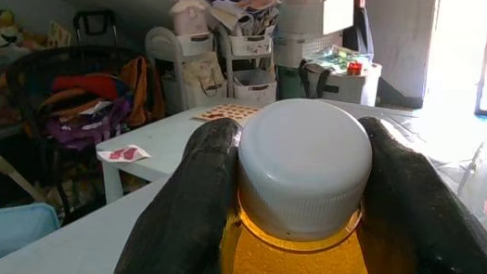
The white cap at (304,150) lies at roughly 8 cm from the camera.
